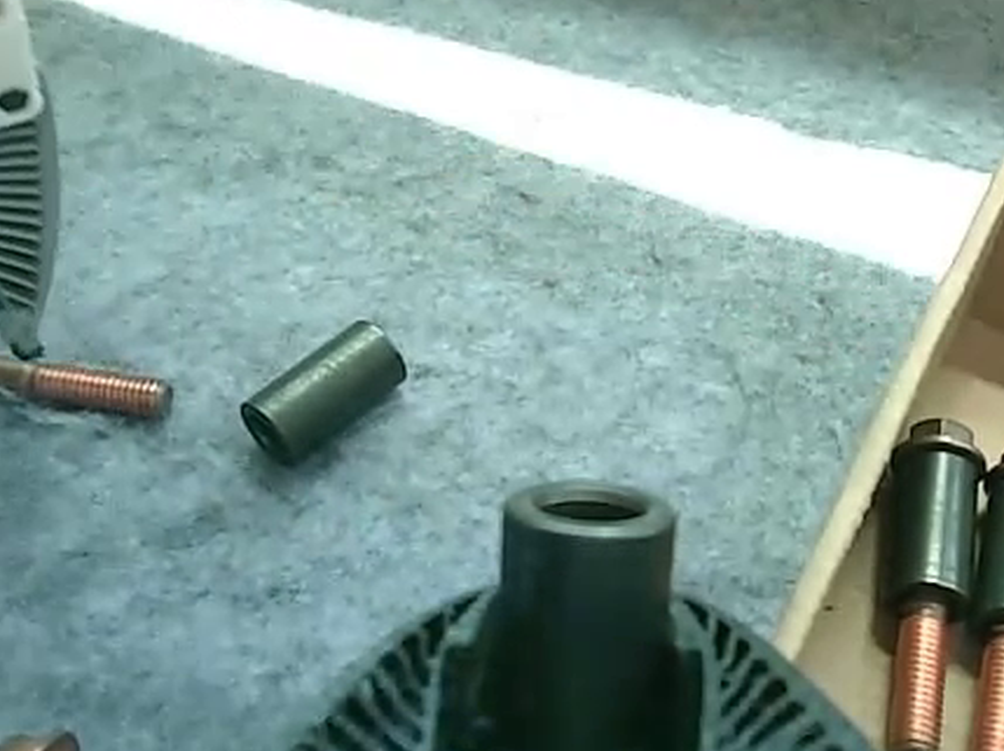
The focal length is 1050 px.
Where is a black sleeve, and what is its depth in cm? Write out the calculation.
Pixel: (588, 663)
Opposite edges: (481, 657), (680, 666)
Apparent span = sqrt((680 - 481)^2 + (666 - 657)^2) = 199 px
Actual span ≈ 2.2 cm
Distance = focal length * actual span / apparent span = 1050 * 2.2 / 199 = 11.6 cm
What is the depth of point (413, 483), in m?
0.24
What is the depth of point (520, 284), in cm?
27.6
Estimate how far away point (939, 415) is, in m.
0.26
